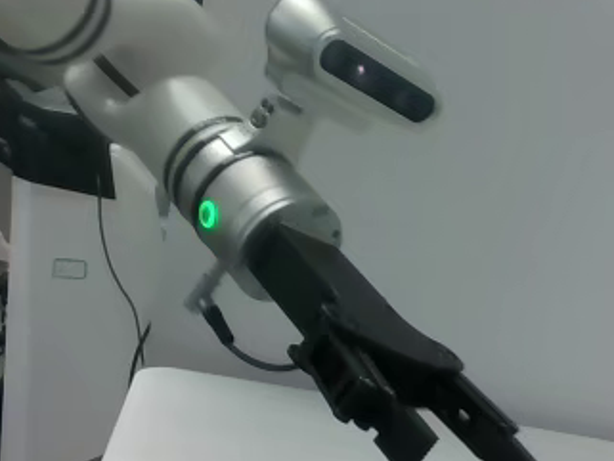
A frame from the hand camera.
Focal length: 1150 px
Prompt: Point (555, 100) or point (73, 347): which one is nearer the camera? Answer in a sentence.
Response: Point (555, 100) sits closer.

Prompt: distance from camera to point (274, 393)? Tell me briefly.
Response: 33.7 in from the camera.

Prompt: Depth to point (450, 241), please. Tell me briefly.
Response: Approximately 34.0 in.

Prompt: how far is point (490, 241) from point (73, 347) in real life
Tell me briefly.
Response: Just about 39.1 in.

